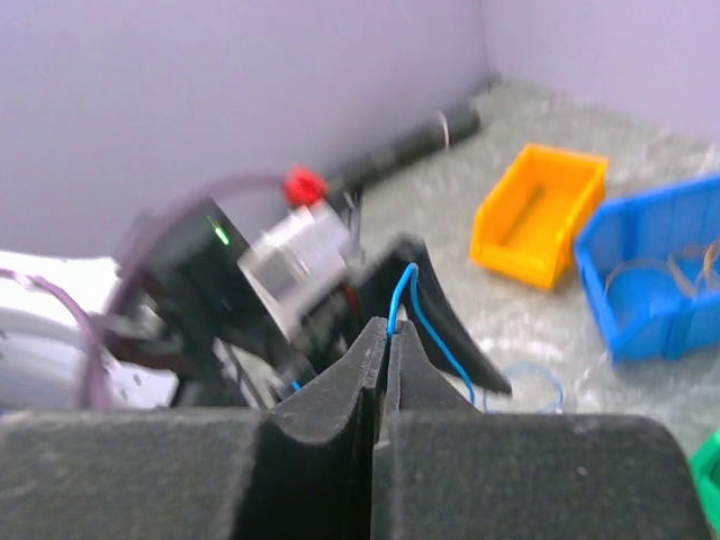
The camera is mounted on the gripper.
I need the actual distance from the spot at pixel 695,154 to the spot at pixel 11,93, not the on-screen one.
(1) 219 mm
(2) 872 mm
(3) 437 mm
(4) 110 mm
(2)

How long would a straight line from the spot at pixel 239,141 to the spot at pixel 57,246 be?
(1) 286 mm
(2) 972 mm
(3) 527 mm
(1)

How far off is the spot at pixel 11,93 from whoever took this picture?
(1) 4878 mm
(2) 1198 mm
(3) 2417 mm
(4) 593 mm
(4)

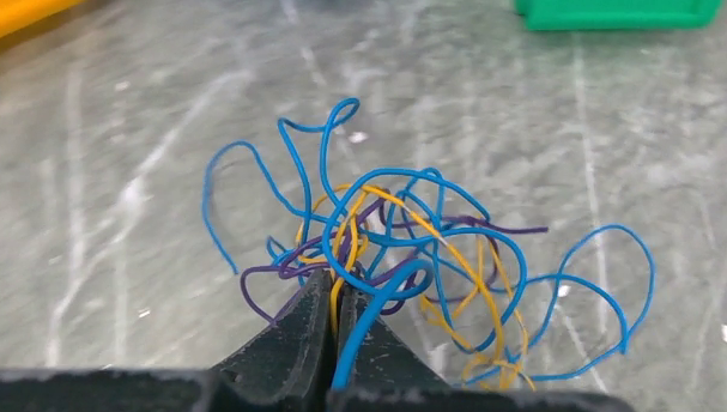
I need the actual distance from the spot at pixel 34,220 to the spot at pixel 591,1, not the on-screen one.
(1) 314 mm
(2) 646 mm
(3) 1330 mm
(1)

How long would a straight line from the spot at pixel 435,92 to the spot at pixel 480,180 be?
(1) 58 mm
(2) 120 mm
(1)

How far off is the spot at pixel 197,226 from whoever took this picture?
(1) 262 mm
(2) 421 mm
(1)

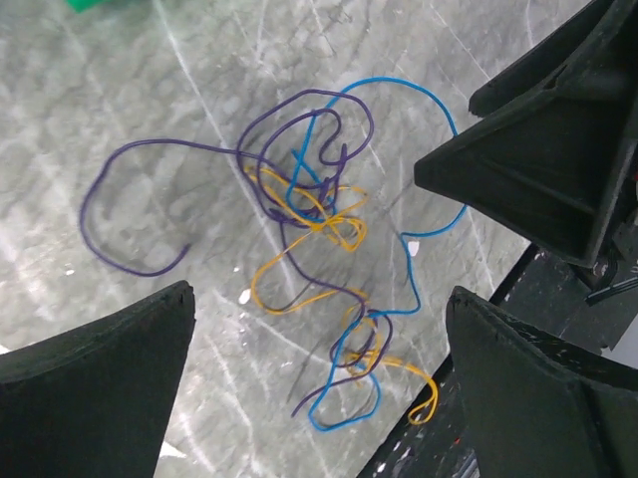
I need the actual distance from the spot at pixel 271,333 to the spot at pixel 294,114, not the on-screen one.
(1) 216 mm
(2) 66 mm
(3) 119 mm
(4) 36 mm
(3)

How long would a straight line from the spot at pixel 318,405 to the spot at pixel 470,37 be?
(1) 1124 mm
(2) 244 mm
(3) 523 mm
(2)

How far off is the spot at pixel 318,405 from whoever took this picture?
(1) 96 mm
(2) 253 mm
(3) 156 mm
(2)

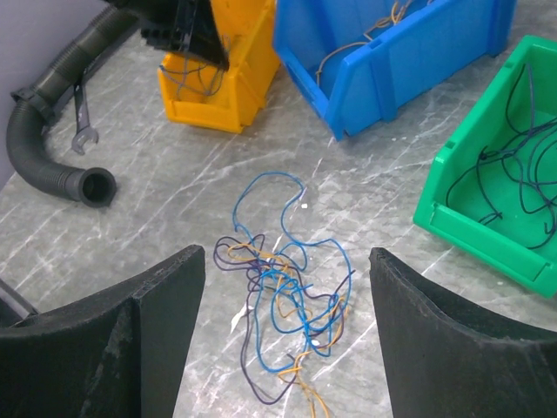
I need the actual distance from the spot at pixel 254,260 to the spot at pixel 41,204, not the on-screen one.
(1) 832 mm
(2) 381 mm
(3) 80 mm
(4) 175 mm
(2)

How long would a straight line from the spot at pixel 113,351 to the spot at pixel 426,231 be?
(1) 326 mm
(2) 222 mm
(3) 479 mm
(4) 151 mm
(1)

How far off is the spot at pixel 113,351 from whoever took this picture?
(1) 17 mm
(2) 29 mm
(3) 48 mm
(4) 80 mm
(4)

